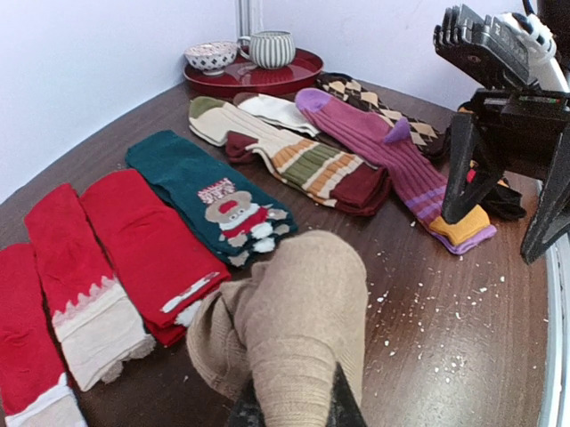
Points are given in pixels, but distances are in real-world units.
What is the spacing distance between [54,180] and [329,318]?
1.512 ft

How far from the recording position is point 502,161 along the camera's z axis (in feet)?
0.637

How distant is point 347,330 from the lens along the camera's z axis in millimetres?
88

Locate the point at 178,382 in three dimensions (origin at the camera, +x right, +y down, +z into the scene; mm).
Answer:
(-86, 120, 192)

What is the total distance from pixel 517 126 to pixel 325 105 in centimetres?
32.1

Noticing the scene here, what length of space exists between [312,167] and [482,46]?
0.258 m

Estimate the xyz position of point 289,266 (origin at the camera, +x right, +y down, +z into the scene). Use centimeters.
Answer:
(-0.1, 1.5, 9.8)

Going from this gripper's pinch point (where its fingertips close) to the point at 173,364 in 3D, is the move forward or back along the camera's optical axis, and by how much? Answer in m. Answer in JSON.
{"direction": "forward", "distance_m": 0.108}

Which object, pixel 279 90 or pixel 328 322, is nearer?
pixel 328 322

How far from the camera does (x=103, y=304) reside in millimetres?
217

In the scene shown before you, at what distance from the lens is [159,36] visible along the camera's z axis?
489mm

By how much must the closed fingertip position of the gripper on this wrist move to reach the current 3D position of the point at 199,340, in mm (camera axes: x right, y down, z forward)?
(-38, -5, 16)

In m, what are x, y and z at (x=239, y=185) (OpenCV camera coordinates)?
(-0.059, -0.040, 0.321)

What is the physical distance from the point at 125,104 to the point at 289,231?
1.481 ft

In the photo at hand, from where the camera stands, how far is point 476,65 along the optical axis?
122 millimetres

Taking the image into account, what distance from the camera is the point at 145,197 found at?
1.011ft

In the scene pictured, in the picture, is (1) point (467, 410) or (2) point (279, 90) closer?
(1) point (467, 410)

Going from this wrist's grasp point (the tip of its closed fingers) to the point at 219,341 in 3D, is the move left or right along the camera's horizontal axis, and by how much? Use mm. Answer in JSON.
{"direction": "left", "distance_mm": 29}

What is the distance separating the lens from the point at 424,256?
278 millimetres

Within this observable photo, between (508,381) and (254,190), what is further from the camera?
(254,190)

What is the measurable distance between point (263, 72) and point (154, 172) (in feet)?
1.277

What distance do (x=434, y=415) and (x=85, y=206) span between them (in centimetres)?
40.9

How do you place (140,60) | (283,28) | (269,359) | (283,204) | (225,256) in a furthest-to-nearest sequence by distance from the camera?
(283,28) > (140,60) > (283,204) > (225,256) > (269,359)

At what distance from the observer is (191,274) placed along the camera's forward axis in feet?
0.800

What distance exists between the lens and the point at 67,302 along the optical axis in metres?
0.213

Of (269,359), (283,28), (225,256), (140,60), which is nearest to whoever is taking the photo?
(269,359)

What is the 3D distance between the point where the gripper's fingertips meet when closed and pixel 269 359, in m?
0.030
